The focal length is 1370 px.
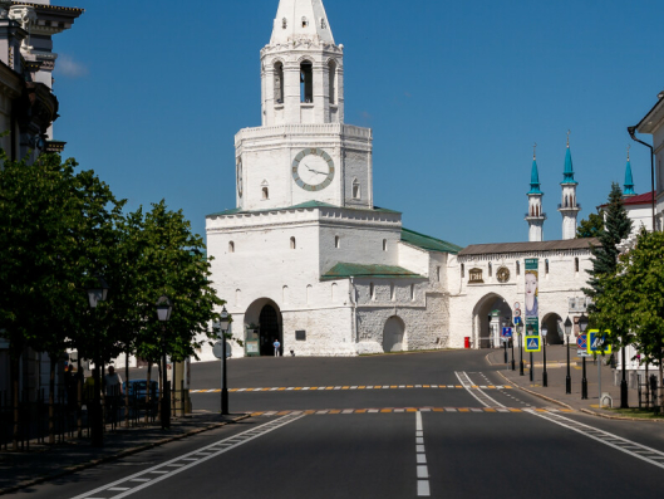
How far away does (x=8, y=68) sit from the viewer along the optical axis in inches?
1794

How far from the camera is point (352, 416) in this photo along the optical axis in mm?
44383

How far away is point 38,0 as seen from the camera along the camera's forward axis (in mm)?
60571

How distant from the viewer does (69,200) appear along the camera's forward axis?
118 feet

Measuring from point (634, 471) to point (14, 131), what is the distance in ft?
107

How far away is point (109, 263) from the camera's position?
3812 cm

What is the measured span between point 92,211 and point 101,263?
8.32 feet

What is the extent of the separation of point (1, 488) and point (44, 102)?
33.6 metres

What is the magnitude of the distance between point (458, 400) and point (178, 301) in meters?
15.2

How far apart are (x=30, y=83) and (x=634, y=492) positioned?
118 feet

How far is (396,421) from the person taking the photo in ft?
132

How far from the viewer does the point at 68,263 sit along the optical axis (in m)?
33.6

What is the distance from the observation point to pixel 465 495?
17217 millimetres

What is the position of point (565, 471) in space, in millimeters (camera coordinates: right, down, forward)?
(3610, 3436, 21090)

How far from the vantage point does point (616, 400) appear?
5410 centimetres

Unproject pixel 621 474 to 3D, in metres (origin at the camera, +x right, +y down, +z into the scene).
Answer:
(4.38, 3.40, 20.60)

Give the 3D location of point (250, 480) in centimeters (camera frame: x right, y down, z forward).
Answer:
(-120, 341, 2029)
